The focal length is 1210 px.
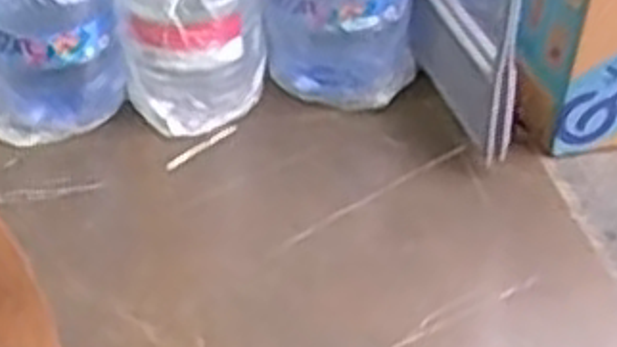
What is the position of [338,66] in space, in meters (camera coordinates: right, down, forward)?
(0.046, -0.172, 1.953)

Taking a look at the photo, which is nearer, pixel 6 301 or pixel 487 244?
pixel 6 301

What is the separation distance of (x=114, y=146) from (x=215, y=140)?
0.193 m

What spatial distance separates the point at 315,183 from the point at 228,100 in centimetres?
19.5

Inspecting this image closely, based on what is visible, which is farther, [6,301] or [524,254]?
[524,254]

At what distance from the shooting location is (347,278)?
69.11 inches

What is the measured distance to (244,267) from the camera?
1761 millimetres

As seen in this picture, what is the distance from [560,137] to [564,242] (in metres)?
0.194

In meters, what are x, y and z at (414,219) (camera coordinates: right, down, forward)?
(0.156, 0.068, 1.837)

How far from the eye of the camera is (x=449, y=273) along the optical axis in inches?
68.13

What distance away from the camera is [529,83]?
6.116ft

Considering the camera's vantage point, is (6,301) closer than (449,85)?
Yes

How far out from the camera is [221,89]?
1937 mm

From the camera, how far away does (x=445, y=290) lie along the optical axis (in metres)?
1.707

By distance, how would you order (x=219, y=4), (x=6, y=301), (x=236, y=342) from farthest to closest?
(x=219, y=4) → (x=236, y=342) → (x=6, y=301)

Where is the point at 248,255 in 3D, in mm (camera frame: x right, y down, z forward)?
(-89, 121, 1787)

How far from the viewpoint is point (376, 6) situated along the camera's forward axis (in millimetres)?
1918

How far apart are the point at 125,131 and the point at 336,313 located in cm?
53.0

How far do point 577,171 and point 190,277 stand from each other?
595 millimetres

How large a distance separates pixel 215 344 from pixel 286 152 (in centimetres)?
40.8

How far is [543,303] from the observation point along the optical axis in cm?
167.0

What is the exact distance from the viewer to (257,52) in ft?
6.535

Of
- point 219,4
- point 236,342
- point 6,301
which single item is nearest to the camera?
point 6,301
